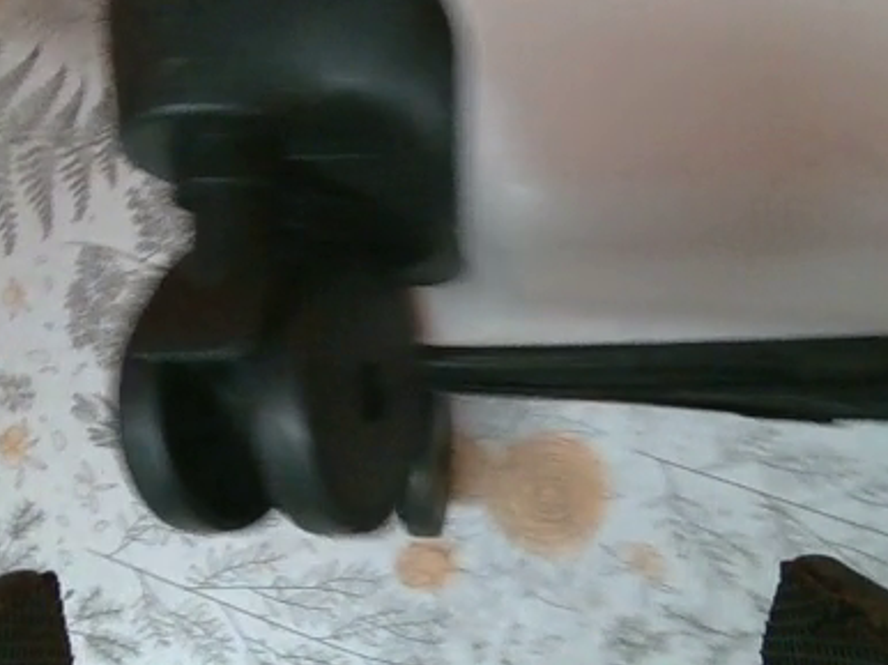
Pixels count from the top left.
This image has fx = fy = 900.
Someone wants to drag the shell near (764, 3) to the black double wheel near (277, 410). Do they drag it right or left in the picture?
left
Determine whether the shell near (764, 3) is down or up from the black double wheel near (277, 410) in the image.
up
